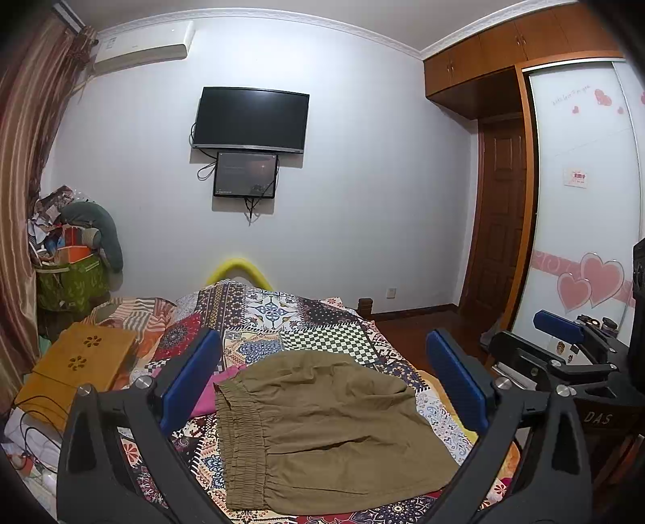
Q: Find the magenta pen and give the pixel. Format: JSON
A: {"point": null}
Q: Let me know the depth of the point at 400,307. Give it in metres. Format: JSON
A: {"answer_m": 2.2}
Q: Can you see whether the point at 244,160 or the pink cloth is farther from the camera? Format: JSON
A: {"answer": "point at 244,160"}
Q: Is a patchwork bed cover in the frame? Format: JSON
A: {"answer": true}
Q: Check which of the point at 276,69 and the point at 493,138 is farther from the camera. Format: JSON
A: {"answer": "point at 493,138"}
